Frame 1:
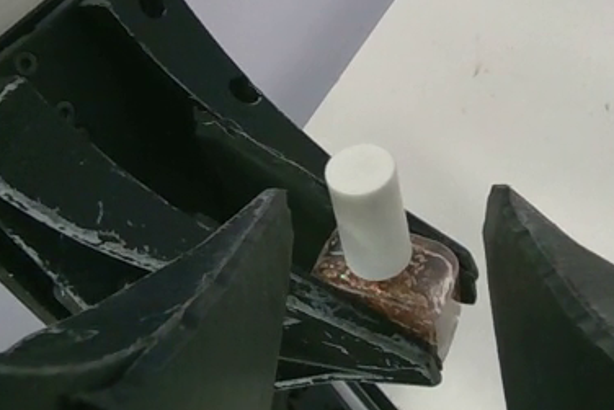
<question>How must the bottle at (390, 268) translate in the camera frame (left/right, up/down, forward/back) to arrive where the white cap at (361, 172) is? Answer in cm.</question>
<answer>Left: 0.6 cm, then up: 2.3 cm, then back: 1.4 cm.</answer>
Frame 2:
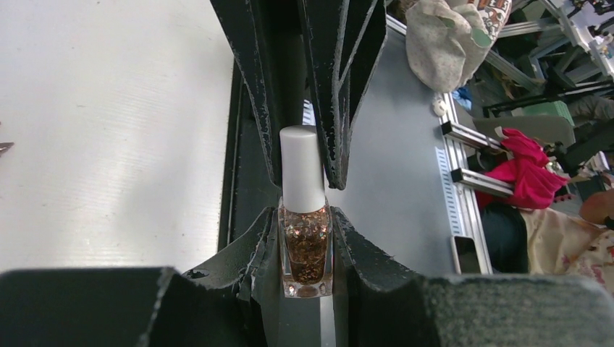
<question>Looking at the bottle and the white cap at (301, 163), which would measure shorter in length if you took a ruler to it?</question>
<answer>The white cap.</answer>
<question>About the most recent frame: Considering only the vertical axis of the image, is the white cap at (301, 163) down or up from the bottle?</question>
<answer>Up.</answer>
